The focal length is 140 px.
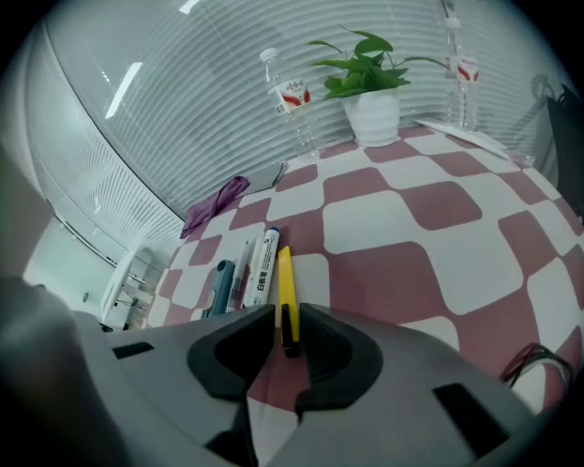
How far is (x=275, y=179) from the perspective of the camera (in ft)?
0.947

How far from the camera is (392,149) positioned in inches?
7.80

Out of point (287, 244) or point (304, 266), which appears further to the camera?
point (287, 244)

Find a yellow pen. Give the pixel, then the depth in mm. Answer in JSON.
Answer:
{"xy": [285, 289], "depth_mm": 126}

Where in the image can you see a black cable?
(529, 357)

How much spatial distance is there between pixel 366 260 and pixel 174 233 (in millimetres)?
877

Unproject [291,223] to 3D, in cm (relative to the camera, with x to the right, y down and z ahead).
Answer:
(-0.1, -1.3, 18.6)

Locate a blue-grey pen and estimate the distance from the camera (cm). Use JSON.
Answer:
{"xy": [221, 285], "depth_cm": 14.8}

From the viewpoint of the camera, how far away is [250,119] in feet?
0.983

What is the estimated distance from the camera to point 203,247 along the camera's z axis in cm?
25.3

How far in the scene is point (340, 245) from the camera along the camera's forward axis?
0.442 feet

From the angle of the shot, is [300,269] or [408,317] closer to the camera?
[408,317]

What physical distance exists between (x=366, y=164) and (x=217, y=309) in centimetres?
28.5

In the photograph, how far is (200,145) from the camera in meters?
0.344

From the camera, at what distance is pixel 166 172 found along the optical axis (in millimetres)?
396

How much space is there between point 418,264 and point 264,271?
14.0 cm

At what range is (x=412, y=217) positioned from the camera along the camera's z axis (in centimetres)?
11.6

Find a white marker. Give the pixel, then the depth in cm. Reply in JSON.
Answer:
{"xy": [263, 267], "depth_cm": 14.3}

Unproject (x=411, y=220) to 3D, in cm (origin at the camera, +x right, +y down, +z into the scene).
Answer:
(11.6, -1.3, 11.5)

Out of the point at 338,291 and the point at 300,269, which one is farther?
the point at 300,269

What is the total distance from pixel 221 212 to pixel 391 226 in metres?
0.335
